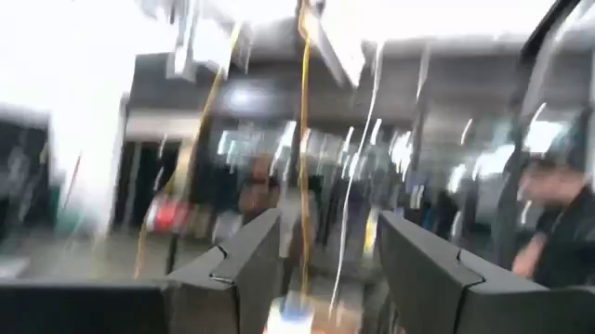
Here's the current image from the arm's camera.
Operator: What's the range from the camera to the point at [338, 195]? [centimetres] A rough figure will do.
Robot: The depth is 359 cm.
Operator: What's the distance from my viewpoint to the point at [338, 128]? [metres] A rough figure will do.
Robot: Its depth is about 3.55 m.
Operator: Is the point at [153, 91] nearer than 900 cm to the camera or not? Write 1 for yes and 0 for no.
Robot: 1
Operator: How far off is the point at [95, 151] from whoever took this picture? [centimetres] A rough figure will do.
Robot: Close to 457 cm.
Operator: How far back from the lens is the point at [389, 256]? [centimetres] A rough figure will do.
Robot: 9 cm, roughly.
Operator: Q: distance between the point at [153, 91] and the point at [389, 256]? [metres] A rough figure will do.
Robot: It comes to 5.01 m.
